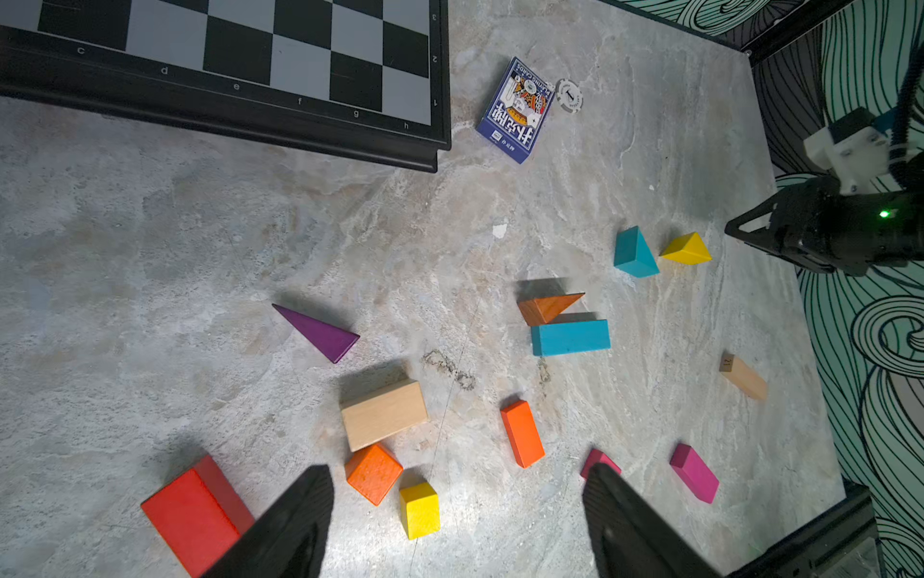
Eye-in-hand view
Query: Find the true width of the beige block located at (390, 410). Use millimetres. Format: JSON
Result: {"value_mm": 32}
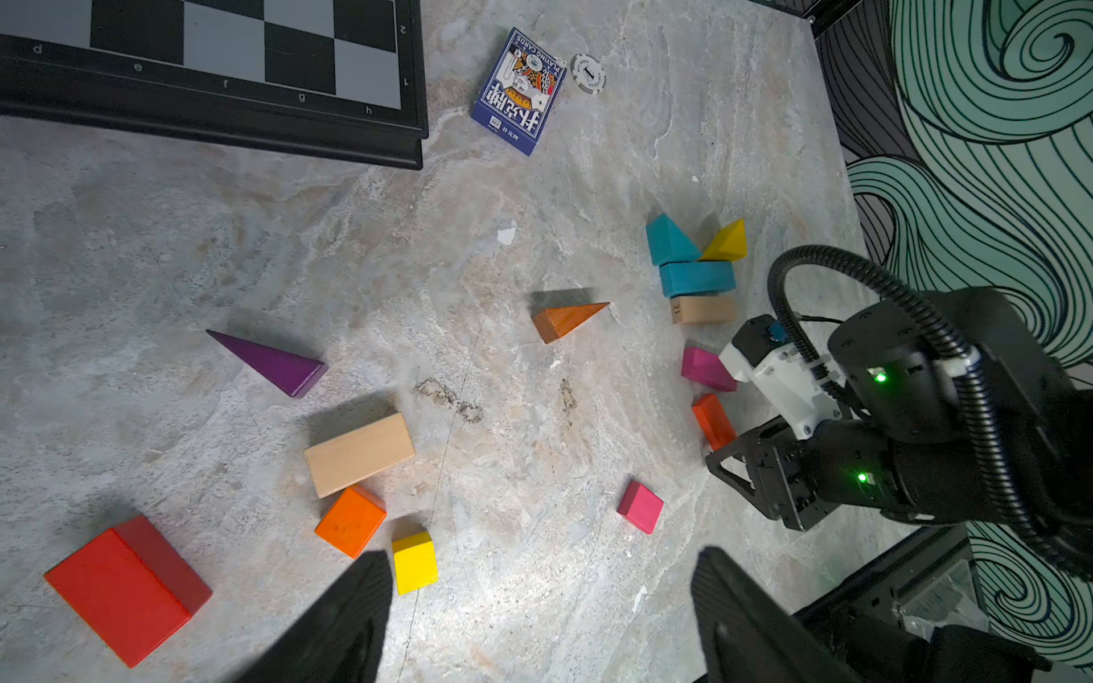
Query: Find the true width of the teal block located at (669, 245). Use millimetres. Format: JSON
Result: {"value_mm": 48}
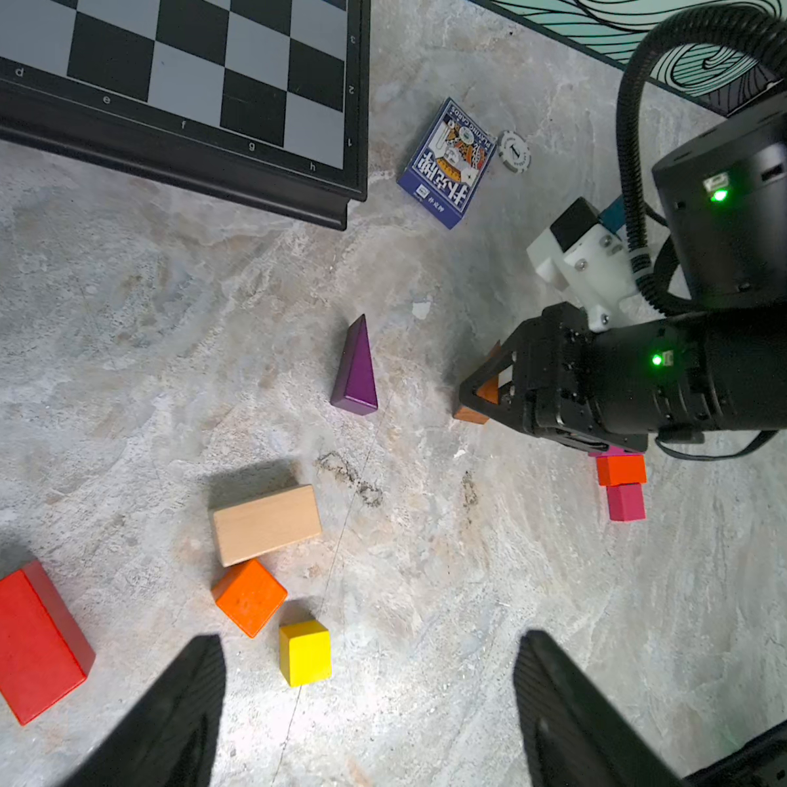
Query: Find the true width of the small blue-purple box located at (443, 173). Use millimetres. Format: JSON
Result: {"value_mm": 57}
